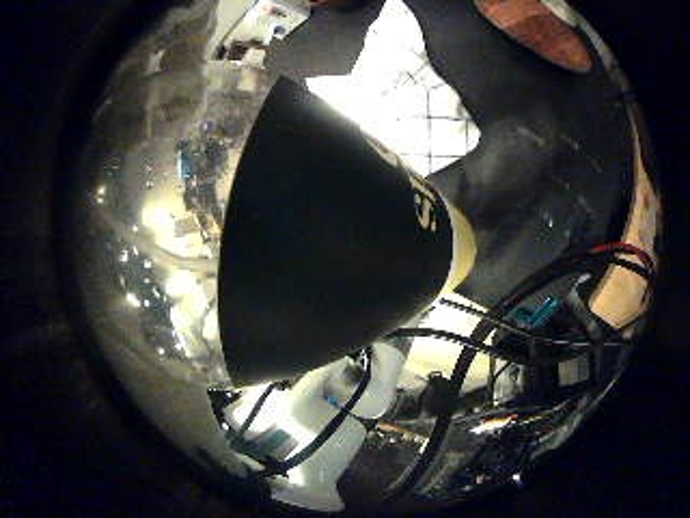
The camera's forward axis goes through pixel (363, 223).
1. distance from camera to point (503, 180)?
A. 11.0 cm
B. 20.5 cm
B. 20.5 cm
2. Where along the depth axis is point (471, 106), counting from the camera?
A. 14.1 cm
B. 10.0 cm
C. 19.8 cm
C. 19.8 cm
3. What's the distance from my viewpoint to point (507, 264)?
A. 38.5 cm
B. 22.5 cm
B. 22.5 cm
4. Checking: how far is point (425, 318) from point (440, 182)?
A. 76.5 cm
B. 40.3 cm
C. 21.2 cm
B. 40.3 cm
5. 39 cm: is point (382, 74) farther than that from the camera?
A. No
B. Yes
A. No
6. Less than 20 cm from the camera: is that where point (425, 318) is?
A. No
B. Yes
A. No
